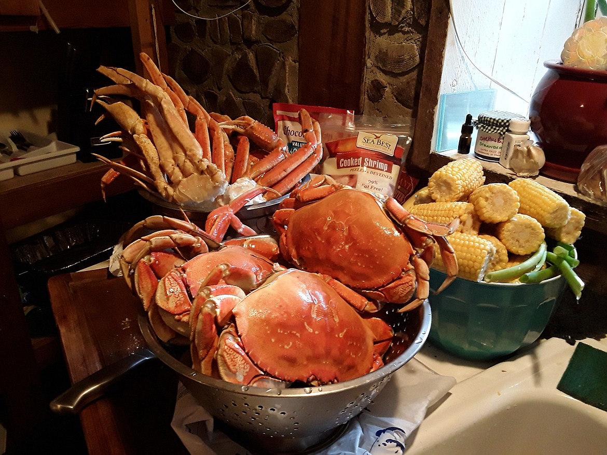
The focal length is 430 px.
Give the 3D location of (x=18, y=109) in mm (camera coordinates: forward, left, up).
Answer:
(1674, 1113, 460)

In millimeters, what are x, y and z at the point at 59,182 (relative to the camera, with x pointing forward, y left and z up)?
(1425, 811, 148)

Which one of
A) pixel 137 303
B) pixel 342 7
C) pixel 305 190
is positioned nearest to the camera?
pixel 137 303

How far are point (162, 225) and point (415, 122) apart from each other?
0.69 metres

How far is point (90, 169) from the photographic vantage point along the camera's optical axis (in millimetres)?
1498

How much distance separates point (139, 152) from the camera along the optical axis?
1.09 metres

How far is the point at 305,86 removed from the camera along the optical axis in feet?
4.49

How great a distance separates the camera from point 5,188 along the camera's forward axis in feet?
4.31

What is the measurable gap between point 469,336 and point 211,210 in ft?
1.86

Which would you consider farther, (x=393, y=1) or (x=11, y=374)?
(x=11, y=374)

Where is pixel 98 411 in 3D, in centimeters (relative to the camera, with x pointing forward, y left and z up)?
(65, 31, -28)

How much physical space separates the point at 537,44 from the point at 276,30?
2.55 ft

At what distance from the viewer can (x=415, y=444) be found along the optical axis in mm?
640

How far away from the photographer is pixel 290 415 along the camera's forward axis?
18.9 inches

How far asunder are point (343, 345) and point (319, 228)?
195 mm

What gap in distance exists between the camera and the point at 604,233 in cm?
80

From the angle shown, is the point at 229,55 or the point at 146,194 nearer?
the point at 146,194

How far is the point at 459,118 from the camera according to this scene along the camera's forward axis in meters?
1.11

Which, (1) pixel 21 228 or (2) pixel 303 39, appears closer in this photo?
(2) pixel 303 39

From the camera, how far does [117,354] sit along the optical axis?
763 mm

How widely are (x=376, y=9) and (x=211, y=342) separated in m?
0.93

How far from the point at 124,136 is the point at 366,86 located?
661 mm

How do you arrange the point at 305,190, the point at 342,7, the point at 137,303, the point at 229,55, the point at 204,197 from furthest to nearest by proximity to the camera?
the point at 229,55
the point at 342,7
the point at 204,197
the point at 305,190
the point at 137,303
